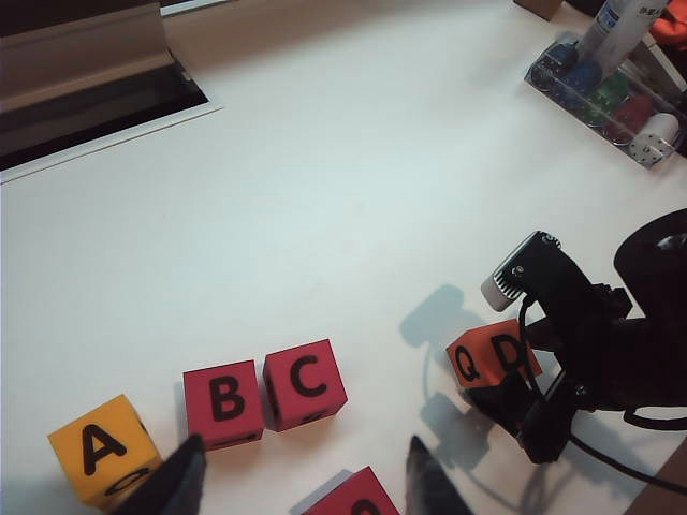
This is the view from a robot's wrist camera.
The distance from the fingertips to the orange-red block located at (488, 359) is 34 centimetres.
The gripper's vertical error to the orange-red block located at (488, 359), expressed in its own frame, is 19 centimetres down.
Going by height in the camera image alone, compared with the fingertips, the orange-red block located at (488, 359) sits higher.
